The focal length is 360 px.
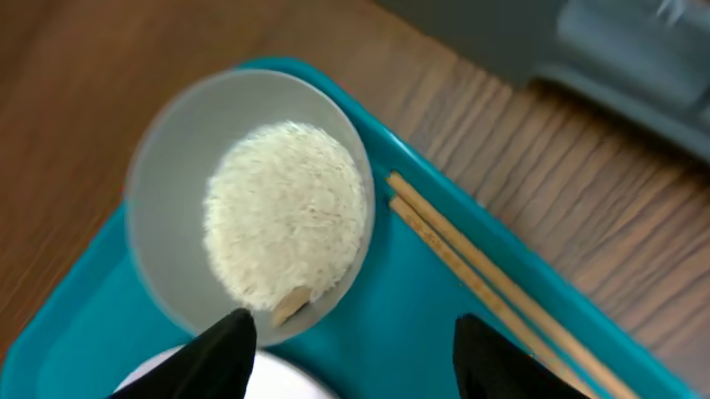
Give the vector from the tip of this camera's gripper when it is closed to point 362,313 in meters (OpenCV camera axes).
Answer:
(0.004, 0.024, 0.091)

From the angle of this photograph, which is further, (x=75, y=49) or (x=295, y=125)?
(x=75, y=49)

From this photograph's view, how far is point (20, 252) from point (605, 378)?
36.4 centimetres

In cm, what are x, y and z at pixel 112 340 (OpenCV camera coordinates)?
(-15.5, 8.9, 22.7)

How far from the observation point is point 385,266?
184 mm

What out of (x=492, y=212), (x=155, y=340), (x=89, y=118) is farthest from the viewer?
(x=89, y=118)

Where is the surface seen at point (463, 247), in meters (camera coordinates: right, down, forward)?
(0.050, 0.022, 0.169)

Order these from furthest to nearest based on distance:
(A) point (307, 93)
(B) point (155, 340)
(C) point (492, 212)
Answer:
(B) point (155, 340)
(C) point (492, 212)
(A) point (307, 93)

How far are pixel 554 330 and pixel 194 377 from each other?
15.2 centimetres

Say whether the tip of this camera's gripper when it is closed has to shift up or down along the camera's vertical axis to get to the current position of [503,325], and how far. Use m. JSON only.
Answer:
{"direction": "down", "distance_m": 0.024}

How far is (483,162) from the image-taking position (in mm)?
176

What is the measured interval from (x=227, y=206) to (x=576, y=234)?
173 mm

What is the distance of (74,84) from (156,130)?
145 millimetres

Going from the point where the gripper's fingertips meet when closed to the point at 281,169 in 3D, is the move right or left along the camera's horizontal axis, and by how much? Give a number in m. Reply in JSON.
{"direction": "left", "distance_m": 0.038}

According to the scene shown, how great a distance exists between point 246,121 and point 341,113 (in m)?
0.055

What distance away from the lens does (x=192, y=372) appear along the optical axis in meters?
0.062

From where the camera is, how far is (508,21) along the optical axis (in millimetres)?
149

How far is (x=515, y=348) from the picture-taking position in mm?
72

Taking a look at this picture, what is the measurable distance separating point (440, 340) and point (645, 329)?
0.088 m

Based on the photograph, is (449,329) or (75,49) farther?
(75,49)

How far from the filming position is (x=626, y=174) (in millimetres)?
160

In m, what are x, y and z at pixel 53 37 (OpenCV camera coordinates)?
(-0.217, -0.118, 0.257)

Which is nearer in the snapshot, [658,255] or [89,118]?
[658,255]

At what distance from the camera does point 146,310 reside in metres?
0.222

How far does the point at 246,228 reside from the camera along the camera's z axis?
191mm

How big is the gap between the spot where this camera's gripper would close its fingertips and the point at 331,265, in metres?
0.074

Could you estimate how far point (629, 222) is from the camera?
15.9 cm
